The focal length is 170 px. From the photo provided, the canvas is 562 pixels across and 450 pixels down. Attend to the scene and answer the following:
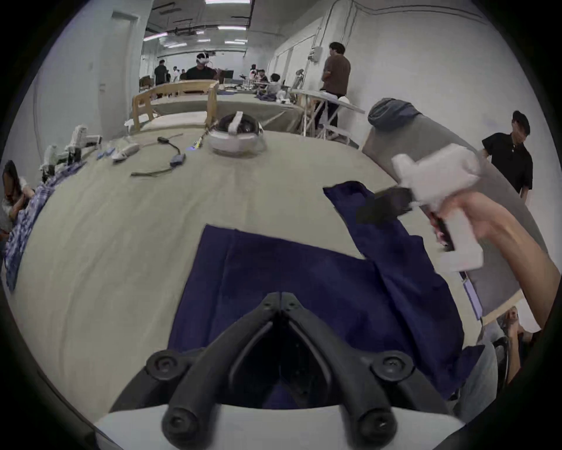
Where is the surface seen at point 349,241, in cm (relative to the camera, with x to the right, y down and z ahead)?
(14.2, 3.3, 33.0)

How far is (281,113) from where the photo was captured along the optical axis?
158.3 cm

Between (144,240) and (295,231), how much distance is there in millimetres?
281

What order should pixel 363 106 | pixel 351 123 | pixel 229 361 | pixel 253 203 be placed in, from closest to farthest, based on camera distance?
pixel 229 361, pixel 253 203, pixel 363 106, pixel 351 123

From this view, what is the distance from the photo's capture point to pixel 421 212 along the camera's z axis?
1.782 feet

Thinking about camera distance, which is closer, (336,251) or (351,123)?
(336,251)

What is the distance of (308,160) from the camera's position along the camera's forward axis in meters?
0.57

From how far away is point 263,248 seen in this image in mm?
271

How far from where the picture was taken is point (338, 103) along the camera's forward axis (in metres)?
0.93

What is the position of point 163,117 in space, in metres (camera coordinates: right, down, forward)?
(-0.874, -0.802, 0.864)

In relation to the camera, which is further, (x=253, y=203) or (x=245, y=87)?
(x=245, y=87)

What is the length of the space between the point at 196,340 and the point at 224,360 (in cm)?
15.9

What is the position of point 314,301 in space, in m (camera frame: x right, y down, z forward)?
(0.049, 0.112, 0.226)

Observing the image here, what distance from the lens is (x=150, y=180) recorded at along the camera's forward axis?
13.08 inches

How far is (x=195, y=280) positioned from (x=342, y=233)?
0.961ft

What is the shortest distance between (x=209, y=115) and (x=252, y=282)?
1035 mm

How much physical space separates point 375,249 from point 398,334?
0.18 metres

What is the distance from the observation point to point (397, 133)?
2.085ft

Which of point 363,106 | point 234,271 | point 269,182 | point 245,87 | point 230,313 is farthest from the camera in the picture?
point 245,87

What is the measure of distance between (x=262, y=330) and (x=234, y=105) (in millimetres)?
1905

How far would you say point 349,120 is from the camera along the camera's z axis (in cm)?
270.7

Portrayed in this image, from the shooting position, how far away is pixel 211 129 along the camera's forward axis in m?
0.50

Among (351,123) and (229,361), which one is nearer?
(229,361)
